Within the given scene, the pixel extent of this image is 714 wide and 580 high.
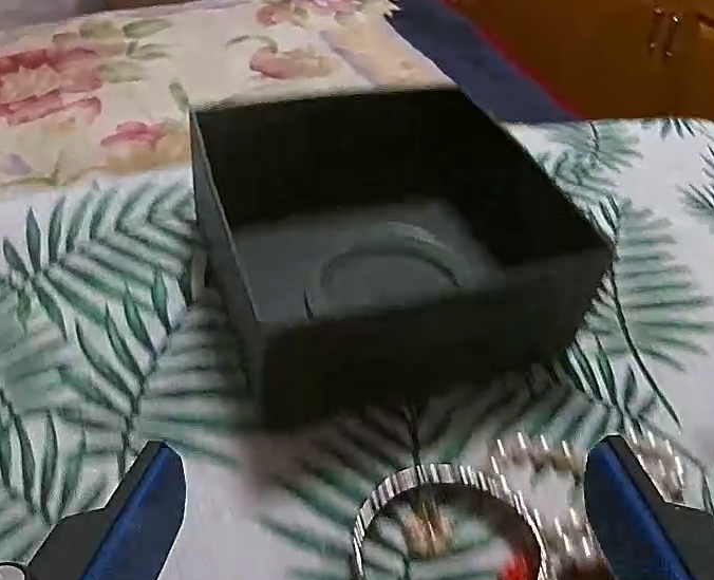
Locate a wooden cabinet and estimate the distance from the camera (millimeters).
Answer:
(653,35), 1360 millimeters

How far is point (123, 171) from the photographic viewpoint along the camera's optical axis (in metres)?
0.78

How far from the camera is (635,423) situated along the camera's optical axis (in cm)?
23.2

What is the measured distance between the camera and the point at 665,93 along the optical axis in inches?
53.96

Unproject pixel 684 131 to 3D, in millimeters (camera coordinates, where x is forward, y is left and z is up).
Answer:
(415, -235, 114)

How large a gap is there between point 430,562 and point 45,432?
137 mm

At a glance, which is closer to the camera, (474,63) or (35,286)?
(35,286)

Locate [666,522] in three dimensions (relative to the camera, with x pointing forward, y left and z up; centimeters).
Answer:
(8.5, -4.6, -3.5)

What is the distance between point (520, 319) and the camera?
218 millimetres

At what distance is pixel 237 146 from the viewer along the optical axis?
0.27m

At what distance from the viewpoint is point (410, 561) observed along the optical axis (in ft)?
0.62

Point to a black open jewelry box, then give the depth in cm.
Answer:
(388, 246), 29.1 cm

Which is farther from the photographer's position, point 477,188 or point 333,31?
point 333,31

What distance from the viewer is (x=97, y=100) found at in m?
0.95

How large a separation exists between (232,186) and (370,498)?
151 mm

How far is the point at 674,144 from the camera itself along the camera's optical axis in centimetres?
40.0

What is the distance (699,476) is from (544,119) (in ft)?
2.93

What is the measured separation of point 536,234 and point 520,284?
0.206 ft

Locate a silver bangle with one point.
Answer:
[449, 558]

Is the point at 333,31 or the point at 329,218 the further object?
the point at 333,31
